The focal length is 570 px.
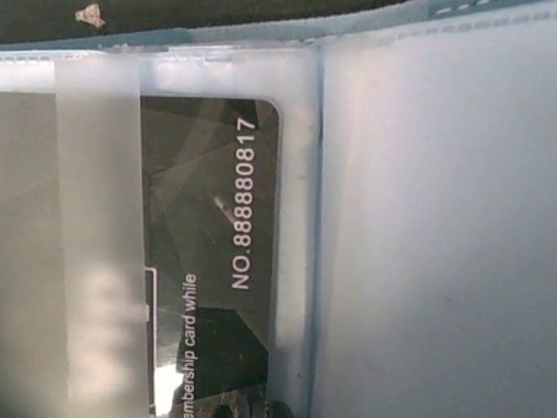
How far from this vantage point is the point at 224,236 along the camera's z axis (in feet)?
0.284

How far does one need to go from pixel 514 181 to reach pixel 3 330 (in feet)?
0.283

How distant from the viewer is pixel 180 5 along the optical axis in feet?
0.321

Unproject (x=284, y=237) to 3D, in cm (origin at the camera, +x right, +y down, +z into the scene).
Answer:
(0.1, 0.4, 8.6)

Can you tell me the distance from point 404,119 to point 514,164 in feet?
0.050

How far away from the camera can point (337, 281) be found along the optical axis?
0.086 meters

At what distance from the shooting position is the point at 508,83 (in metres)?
0.074

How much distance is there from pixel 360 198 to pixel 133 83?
0.124 feet

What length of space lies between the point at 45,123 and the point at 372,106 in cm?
5.1

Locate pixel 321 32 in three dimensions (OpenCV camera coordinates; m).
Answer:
(0.007, -0.027, 0.089)

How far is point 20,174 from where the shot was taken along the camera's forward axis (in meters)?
0.091

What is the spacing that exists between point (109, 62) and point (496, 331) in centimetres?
6.8

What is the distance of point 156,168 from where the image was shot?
0.283 feet

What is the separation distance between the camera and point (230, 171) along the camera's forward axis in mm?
85

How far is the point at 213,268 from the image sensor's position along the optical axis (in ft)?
0.288

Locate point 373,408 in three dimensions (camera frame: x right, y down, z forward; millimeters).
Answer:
(15, 31, 87)

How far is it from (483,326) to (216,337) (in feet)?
0.130

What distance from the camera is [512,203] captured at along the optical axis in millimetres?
76
